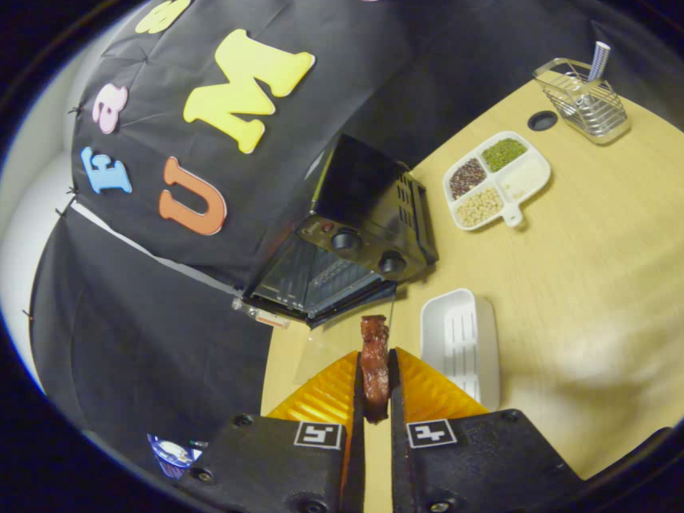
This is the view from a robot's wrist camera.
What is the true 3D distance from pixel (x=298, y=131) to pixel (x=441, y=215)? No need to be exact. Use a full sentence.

In the real scene, pixel (x=298, y=131) and pixel (x=441, y=215) are separated by 43 centimetres, point to point.

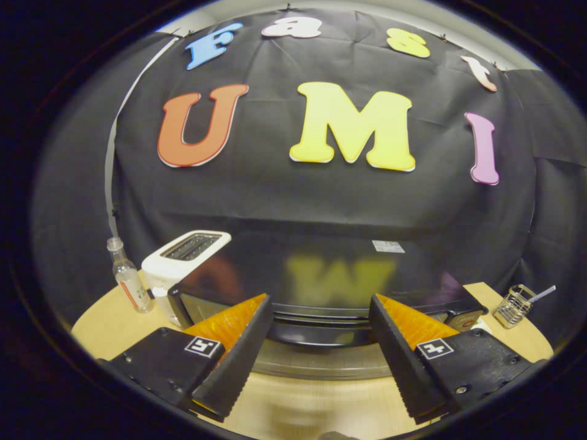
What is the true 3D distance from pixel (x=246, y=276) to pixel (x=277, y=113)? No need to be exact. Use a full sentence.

In the real scene, pixel (x=246, y=276) and pixel (x=277, y=113) are separated by 50 centimetres, point to point.

